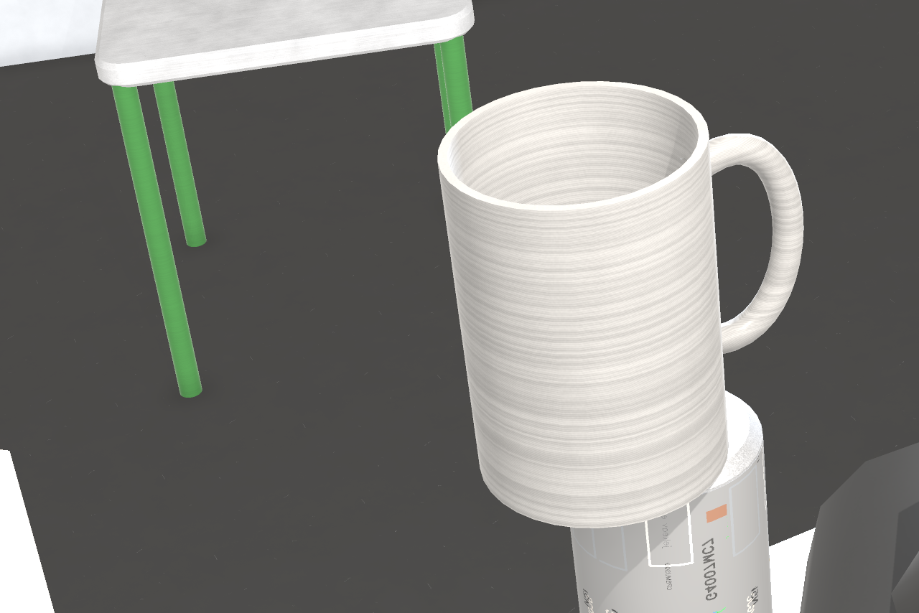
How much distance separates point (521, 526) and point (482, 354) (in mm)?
1775

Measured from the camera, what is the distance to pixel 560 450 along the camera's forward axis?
660 millimetres

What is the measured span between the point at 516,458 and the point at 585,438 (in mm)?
27

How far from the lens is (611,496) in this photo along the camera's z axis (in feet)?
2.187

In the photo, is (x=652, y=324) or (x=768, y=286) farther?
(x=768, y=286)

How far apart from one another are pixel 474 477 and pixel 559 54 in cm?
110.7

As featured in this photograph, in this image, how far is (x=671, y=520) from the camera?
2.274ft

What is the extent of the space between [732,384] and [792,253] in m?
1.925

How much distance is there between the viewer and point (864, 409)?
2531 mm

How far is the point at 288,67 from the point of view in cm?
350.5

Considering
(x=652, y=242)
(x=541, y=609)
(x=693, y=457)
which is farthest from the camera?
(x=541, y=609)

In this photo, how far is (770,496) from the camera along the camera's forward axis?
241.3 cm

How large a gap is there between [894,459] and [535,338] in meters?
0.135

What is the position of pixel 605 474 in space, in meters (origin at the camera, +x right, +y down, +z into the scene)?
(0.044, 0.051, 0.662)

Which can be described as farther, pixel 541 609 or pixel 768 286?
pixel 541 609

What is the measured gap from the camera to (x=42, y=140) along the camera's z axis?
11.107 ft

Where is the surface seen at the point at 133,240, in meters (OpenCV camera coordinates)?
(-0.461, -0.094, 3.080)

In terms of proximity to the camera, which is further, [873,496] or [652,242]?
[652,242]

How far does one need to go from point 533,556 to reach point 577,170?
170.7cm

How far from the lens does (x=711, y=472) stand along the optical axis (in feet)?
2.241

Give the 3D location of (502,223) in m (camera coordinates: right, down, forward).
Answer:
(0.012, -0.024, 0.623)

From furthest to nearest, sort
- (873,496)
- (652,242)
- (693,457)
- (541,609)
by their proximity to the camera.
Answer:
1. (541,609)
2. (693,457)
3. (652,242)
4. (873,496)

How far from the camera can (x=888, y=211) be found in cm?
290.4
